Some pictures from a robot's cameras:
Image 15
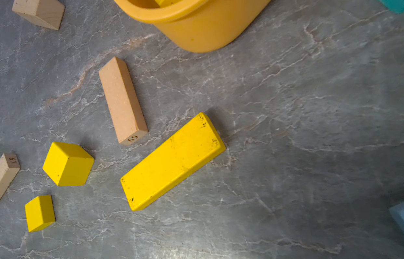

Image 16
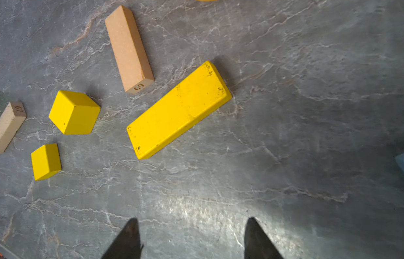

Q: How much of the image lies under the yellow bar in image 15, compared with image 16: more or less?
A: Less.
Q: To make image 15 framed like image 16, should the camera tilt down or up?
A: Down.
